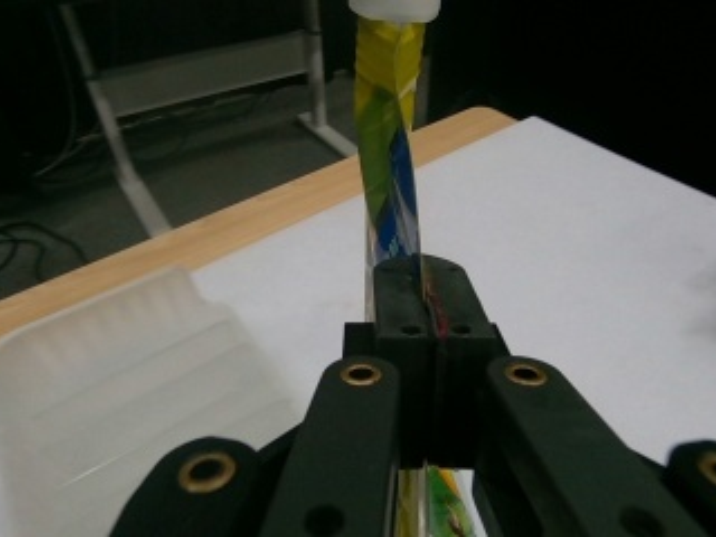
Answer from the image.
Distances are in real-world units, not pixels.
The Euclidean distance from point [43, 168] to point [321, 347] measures 168.7 cm.
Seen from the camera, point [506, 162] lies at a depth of 58.7 cm.
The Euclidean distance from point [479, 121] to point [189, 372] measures 55.1 cm.
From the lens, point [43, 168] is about 166.0 cm away.
